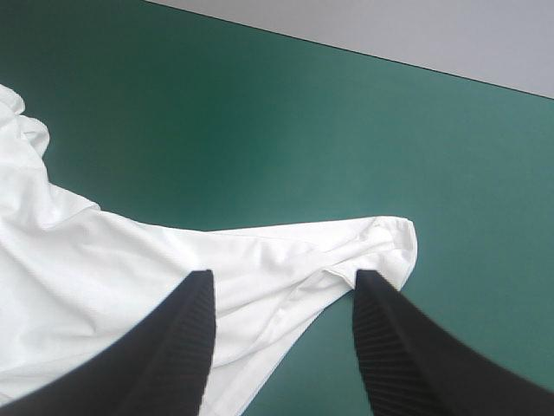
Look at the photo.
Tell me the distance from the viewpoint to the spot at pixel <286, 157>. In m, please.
0.52
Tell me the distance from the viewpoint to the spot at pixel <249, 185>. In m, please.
0.50
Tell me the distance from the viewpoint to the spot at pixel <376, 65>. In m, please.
0.58
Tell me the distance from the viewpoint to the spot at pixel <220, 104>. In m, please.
0.56
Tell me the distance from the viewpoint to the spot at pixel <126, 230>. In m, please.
0.47
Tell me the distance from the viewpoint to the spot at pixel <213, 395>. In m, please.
0.39
